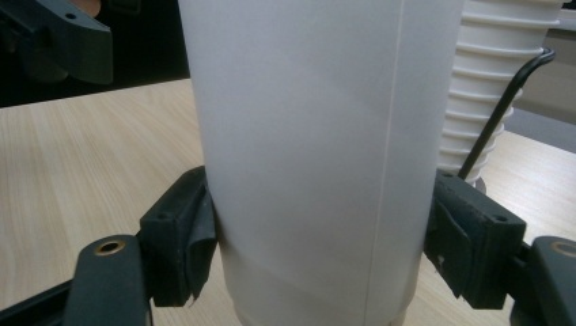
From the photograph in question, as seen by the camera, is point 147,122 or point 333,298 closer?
point 333,298

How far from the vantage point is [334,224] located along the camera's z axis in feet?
0.180

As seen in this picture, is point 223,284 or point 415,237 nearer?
point 415,237

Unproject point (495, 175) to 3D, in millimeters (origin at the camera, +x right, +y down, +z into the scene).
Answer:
(208, 13, 294)

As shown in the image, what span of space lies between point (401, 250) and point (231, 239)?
0.037 m

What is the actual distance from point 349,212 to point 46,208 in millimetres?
261

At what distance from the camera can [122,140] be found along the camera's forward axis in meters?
0.320

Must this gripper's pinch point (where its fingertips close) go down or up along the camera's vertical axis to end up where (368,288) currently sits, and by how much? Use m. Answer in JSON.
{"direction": "down", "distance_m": 0.020}

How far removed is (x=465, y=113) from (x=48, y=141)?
1.270 ft

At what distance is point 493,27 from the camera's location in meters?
0.175

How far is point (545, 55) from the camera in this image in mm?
178

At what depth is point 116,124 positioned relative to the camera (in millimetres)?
349

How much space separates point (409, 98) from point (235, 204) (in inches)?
1.50

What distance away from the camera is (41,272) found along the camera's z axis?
178mm

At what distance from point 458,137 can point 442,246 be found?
0.166 metres

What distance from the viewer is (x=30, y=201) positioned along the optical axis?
23.0 cm

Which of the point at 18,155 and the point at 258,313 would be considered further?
the point at 18,155

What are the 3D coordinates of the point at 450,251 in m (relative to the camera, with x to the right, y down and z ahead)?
(0.038, 0.021, 0.069)

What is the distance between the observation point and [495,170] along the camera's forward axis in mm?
302

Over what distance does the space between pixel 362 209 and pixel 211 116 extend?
33mm

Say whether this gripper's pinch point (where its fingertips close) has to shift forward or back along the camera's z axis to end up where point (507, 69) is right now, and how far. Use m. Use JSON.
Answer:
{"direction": "forward", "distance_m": 0.072}

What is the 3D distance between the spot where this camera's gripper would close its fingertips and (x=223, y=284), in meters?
0.105

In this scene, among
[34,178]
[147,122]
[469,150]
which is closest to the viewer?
[469,150]

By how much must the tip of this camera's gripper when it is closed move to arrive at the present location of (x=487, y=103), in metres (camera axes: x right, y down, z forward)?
(0.124, -0.046, 0.084)

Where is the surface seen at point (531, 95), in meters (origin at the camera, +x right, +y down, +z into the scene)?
(1.037, -0.287, 1.244)

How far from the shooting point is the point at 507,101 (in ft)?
0.604

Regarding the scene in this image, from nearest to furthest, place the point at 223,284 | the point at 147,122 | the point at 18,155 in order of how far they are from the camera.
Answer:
the point at 223,284, the point at 18,155, the point at 147,122
